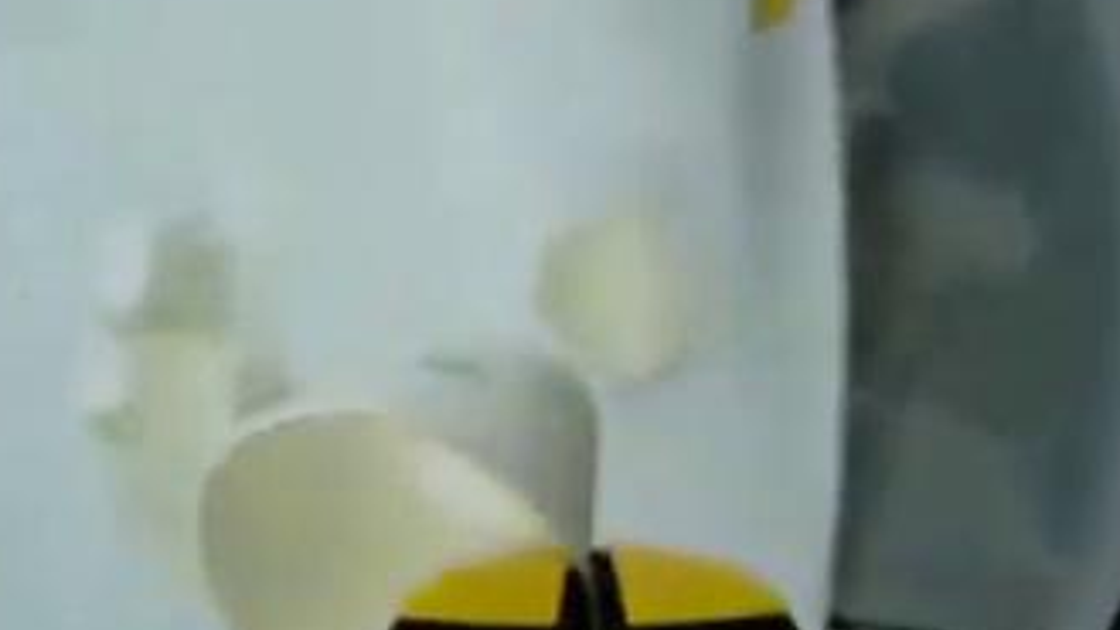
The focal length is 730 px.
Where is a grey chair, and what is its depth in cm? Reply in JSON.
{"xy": [992, 253], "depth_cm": 34.0}
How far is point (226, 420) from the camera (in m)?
0.339
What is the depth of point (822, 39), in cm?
38.0
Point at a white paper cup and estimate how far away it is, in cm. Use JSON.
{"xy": [335, 553], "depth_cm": 10.1}
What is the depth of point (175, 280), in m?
0.360
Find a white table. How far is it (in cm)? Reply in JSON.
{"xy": [260, 15], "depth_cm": 41.3}
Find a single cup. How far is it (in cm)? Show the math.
Location: (607, 294)
Endpoints: (589, 218), (649, 381)
Size in the image = sqrt((649 - 589)^2 + (381 - 218)^2) = 174 px
True size ≈ 7.7 cm
Depth = focal length * true size / size in the image = 730 * 7.7 / 174 = 32.3 cm
